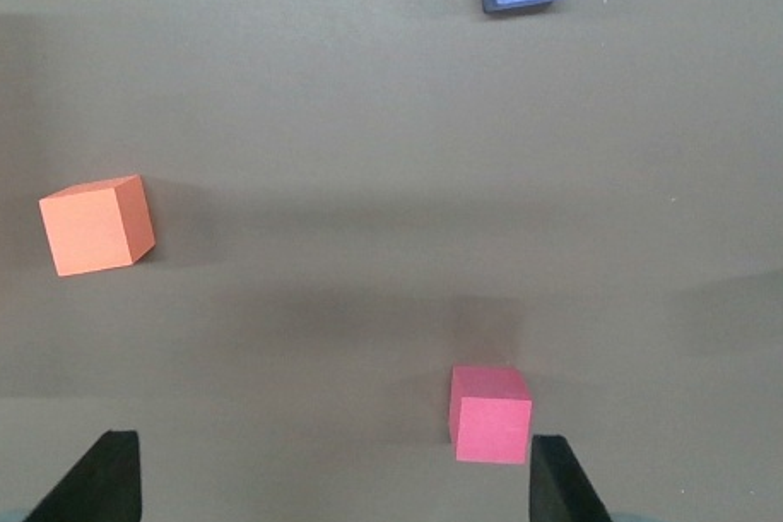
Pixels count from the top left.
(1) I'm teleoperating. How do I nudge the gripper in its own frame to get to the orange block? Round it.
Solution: 21 cm left, 1 cm up, 34 cm forward
